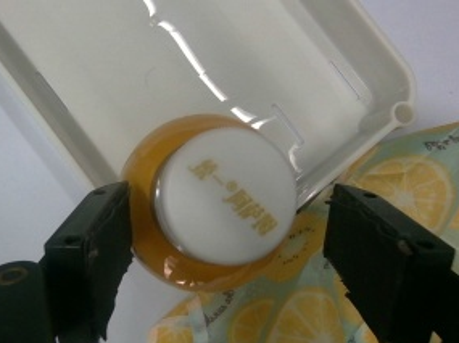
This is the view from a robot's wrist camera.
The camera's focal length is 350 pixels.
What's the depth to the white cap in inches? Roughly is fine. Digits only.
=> 4
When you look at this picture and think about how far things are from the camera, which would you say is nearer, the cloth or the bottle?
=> bottle
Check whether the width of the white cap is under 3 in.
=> yes
